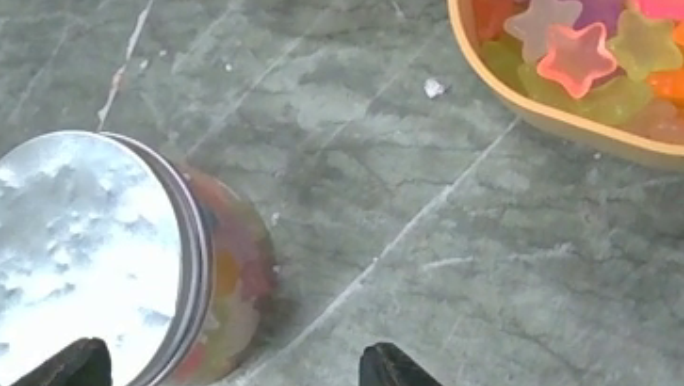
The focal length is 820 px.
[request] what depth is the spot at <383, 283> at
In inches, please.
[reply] 10.6
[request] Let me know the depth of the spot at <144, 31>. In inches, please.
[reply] 12.3
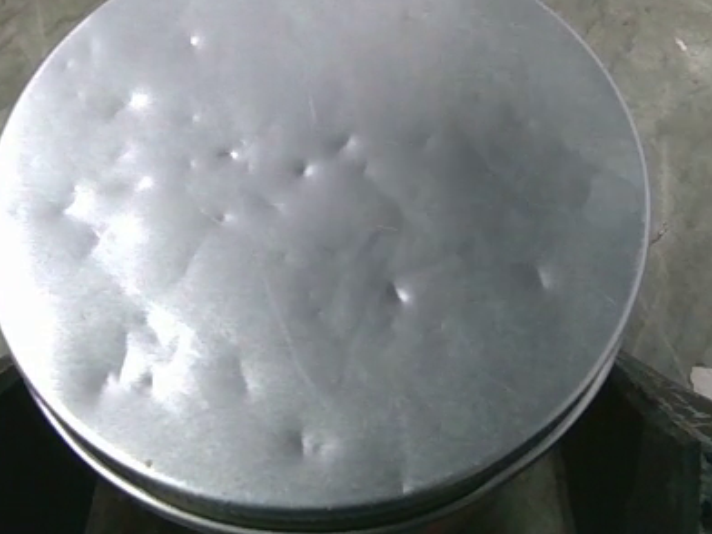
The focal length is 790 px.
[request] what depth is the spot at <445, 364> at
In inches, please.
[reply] 3.3
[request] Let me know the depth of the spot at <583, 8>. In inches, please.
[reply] 7.4
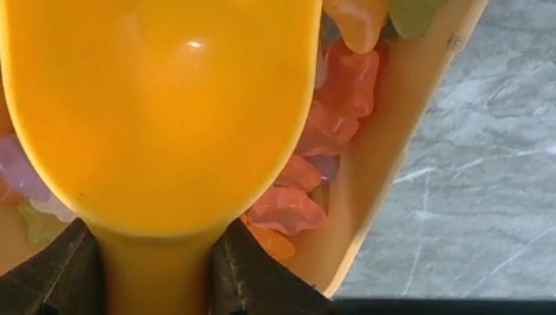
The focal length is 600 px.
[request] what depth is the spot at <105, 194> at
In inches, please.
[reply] 4.4
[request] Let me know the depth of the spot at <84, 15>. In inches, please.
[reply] 4.2
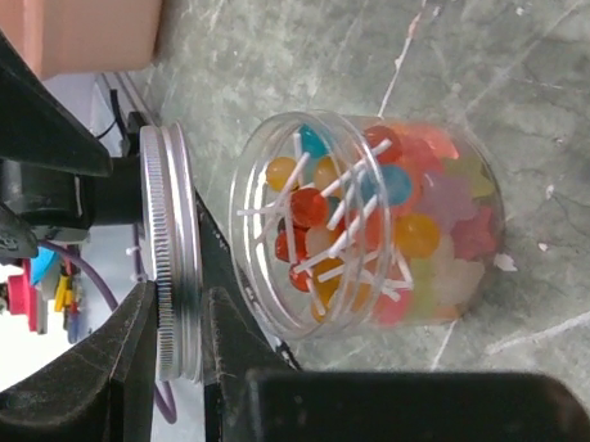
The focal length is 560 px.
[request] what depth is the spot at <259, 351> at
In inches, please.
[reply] 3.8
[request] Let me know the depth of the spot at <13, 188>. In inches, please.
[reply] 16.1
